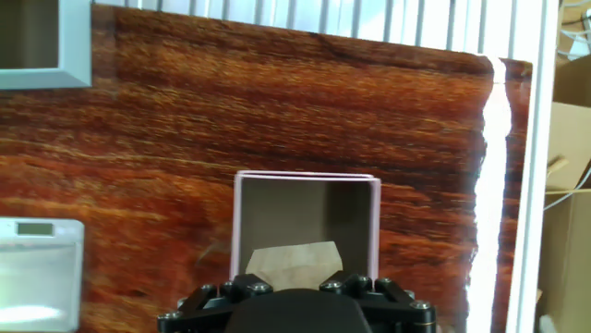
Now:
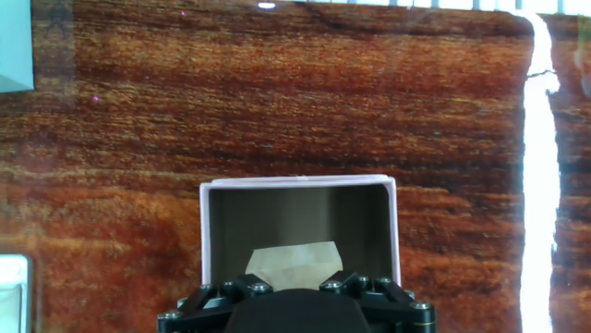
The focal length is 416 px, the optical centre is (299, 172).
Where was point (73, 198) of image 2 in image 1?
[121, 177]
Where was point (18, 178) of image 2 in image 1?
[75, 158]
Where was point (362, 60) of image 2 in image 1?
[358, 84]
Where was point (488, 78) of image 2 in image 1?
[452, 105]
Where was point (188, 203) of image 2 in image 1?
[215, 186]
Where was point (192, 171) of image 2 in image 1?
[219, 162]
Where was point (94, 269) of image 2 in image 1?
[136, 233]
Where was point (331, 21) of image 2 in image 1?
[337, 51]
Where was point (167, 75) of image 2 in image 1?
[204, 84]
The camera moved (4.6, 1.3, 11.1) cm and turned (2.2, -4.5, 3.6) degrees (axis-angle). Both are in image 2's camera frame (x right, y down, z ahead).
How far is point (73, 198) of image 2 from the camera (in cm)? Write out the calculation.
Same point in image 1: (121, 177)
Lens distortion: small
Without the rotation = (121, 177) rotated by (-2.2, 4.5, -3.6) degrees = (159, 202)
Disparity in x = 159 − 73 = 86 px
Pixels from centre = 159 − 299 = -140 px
Depth = (focal length × move right − pixels from centre × move ahead) / disparity = (416 × 4.6 − (-140) × 11.1) / 86 = (1913.6 − (-1554)) / 86 = 3467.6 / 86 = 40.3 cm
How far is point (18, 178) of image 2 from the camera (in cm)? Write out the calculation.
Same point in image 1: (75, 158)
Lens distortion: small
Without the rotation = (75, 158) rotated by (-2.2, 4.5, -3.6) degrees = (116, 187)
Disparity in x = 116 − 18 = 98 px
Pixels from centre = 116 − 299 = -183 px
Depth = (focal length × move right − pixels from centre × move ahead) / disparity = (416 × 4.6 − (-183) × 11.1) / 98 = (1913.6 − (-2031.3)) / 98 = 3944.9 / 98 = 40.3 cm
